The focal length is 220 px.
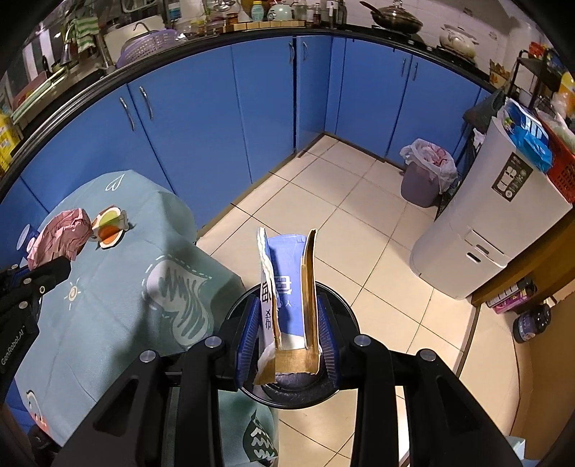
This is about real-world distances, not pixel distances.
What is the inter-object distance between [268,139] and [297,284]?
1017mm

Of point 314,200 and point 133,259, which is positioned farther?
point 314,200

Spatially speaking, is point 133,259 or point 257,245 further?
point 257,245

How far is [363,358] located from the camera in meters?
0.066

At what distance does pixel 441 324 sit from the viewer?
723 mm

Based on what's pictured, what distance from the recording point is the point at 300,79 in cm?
84.8

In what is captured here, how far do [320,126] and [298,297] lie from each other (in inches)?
56.94

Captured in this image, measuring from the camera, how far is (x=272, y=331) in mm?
95

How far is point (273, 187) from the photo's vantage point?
1.131 meters

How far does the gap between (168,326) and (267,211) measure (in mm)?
864

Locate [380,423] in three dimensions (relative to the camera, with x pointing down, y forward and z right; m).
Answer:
(0.047, 0.039, 0.024)

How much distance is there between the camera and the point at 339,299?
0.348m

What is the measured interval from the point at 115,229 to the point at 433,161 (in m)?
1.203

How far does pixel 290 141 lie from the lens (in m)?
1.145

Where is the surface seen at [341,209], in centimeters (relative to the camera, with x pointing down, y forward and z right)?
(-16.6, 104.8, 26.3)

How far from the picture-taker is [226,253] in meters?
0.922

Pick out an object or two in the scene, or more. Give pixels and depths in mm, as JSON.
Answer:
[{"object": "tablecloth", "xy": [119, 287], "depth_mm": 210}]

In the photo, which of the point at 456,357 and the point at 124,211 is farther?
the point at 456,357
